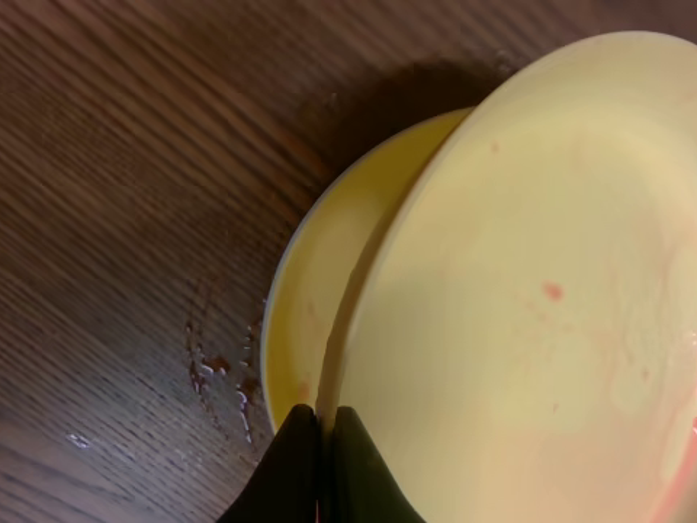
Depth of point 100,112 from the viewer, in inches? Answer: 7
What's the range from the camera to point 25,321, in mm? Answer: 178
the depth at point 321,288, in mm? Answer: 167
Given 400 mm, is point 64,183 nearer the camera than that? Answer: Yes
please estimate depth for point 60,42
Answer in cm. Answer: 17
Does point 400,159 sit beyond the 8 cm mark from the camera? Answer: Yes
